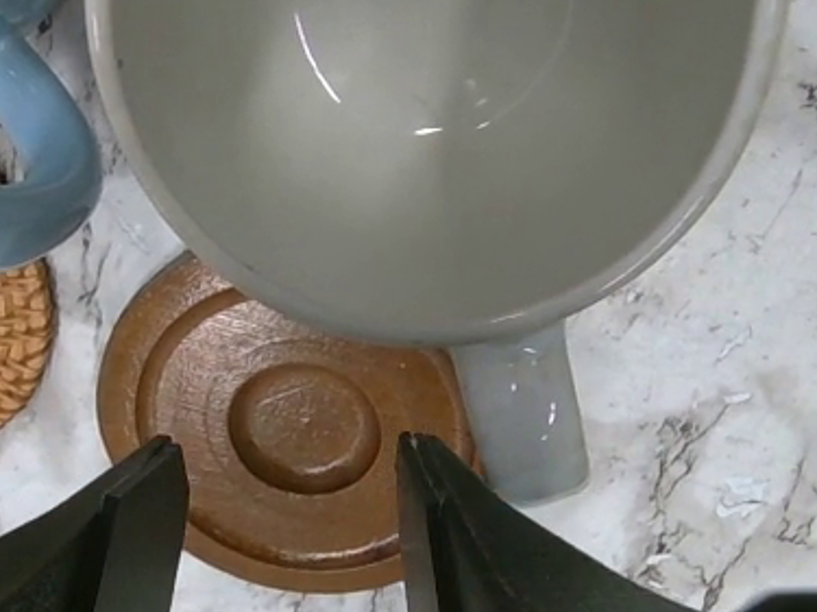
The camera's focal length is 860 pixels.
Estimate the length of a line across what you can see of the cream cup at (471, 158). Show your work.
Actual size ≈ 7.2 cm
Opposite edges: (129, 158), (739, 158)
Size in the image = 739 − 129 = 610 px
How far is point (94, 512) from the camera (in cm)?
10.3
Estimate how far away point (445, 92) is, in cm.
18.0
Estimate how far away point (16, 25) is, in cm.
16.9
